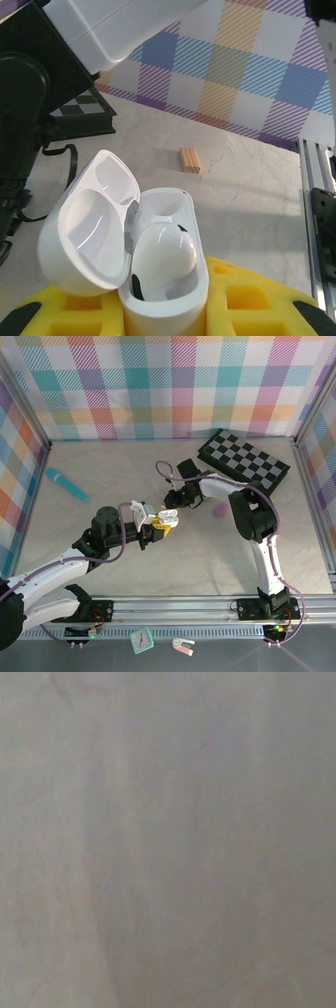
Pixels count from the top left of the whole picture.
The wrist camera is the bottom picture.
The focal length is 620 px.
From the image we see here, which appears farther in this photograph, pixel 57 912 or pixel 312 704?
pixel 57 912

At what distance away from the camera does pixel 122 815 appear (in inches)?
4.04

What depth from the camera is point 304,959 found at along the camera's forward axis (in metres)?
0.086

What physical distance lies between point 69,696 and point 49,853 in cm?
2.7

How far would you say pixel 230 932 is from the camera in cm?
9.2

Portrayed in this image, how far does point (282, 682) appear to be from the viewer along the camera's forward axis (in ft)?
0.292

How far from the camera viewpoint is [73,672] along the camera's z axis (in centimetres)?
10.9

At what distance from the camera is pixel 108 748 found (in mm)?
105

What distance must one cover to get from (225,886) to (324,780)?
21mm

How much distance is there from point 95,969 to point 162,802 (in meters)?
0.031

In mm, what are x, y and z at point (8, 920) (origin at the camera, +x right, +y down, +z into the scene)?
(-30, 15, 116)

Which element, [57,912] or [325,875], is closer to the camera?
[325,875]

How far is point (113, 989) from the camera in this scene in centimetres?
10.3

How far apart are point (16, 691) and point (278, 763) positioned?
0.173ft

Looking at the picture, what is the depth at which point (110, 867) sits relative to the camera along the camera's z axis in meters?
0.104

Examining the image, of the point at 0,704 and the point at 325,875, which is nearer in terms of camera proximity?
the point at 325,875

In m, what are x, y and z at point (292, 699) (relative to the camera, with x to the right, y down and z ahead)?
(0.017, -0.019, 0.088)

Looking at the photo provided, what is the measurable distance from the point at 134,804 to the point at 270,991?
3.7 cm

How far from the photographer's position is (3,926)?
116mm

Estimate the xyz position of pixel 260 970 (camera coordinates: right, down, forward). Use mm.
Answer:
(14, 19, 89)
